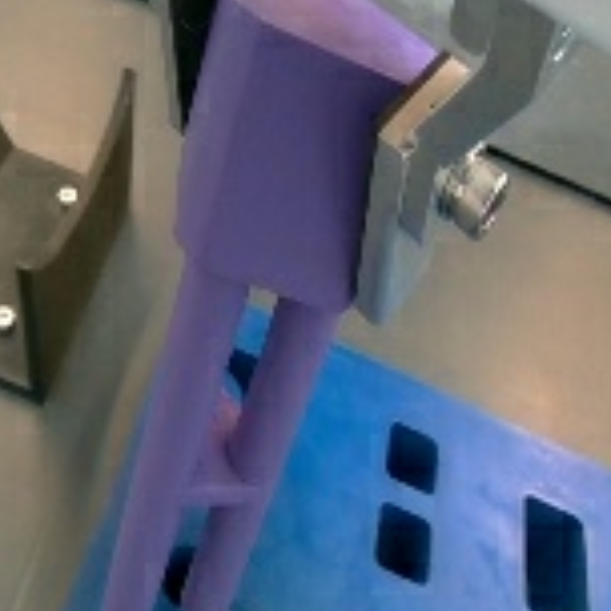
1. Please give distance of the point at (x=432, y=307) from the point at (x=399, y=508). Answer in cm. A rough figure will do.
16 centimetres
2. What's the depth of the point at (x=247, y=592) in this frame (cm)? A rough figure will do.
23 centimetres
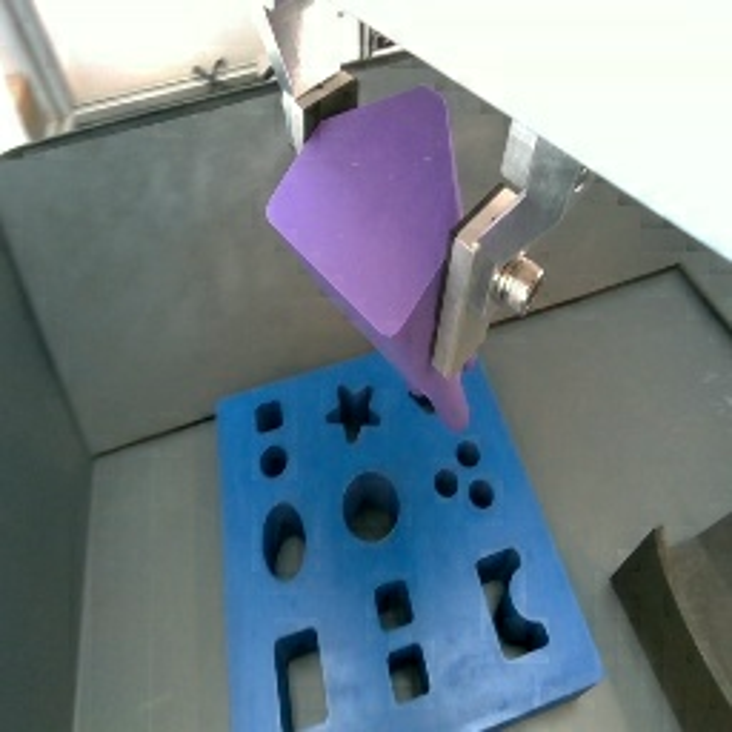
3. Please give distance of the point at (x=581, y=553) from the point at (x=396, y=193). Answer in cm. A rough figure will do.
32 centimetres
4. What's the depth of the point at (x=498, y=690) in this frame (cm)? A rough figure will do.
27 centimetres
